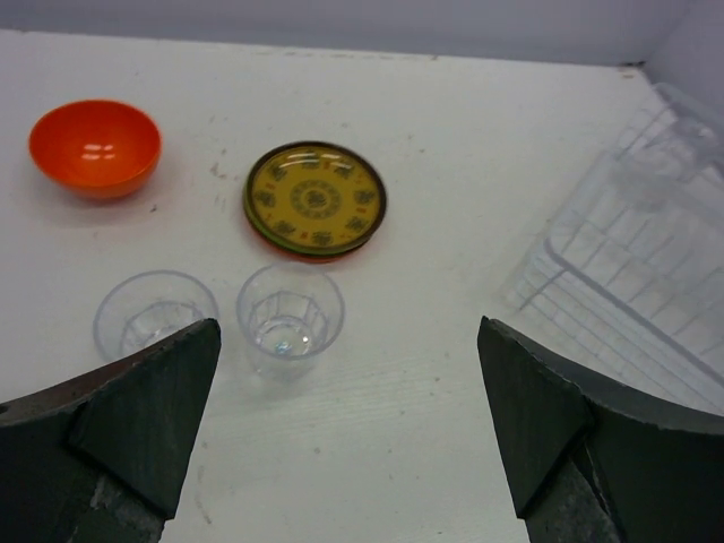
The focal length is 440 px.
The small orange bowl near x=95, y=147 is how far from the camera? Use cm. Approximately 44.2 cm
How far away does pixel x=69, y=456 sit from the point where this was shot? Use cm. Approximately 7.4 cm
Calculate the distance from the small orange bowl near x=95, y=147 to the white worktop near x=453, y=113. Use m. Approximately 0.463 m
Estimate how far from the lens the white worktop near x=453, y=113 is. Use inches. Approximately 25.5 in
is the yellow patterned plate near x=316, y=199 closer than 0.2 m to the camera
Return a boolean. False
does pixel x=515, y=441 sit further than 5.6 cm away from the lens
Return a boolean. True
